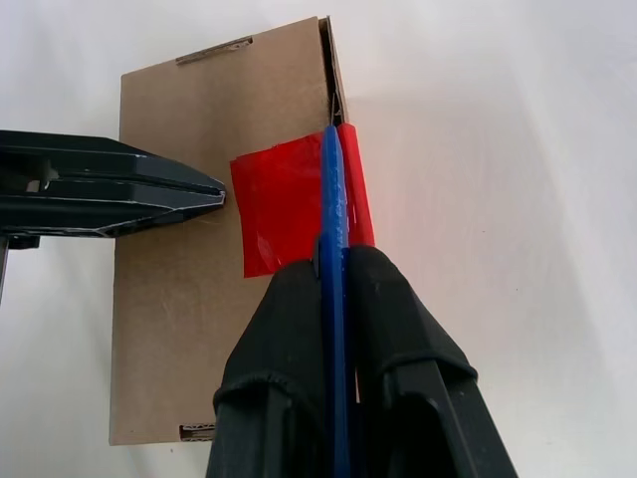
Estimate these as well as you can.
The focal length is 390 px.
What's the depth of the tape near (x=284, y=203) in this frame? approx. 126 millimeters
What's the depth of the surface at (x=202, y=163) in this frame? approx. 135 millimeters
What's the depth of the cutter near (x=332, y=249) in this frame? approx. 83 millimeters
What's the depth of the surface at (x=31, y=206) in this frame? approx. 109 millimeters
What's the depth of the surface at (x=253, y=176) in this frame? approx. 129 millimeters
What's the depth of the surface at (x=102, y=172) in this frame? approx. 111 millimeters
